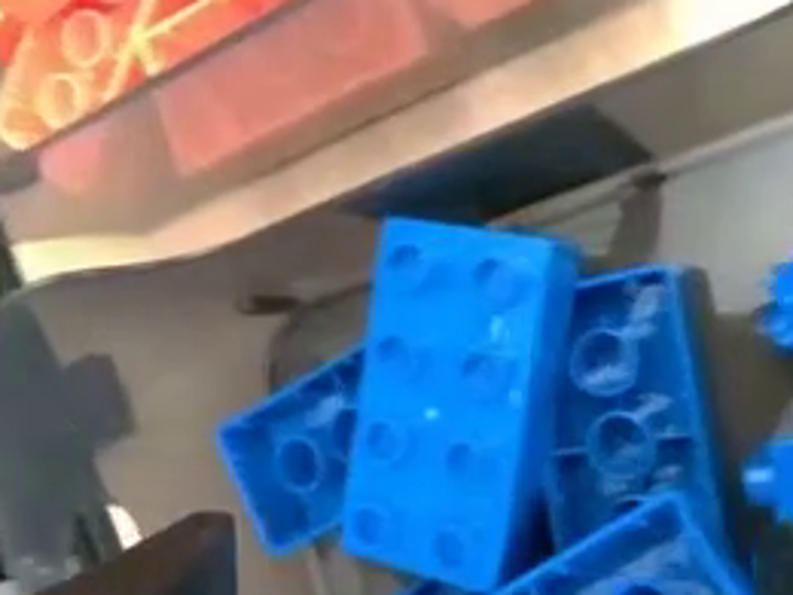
What gripper opening do I need for the blue block at 477,285? 3.5 cm
Roughly how long would you say the blue block at 477,285 is? 6.3 cm
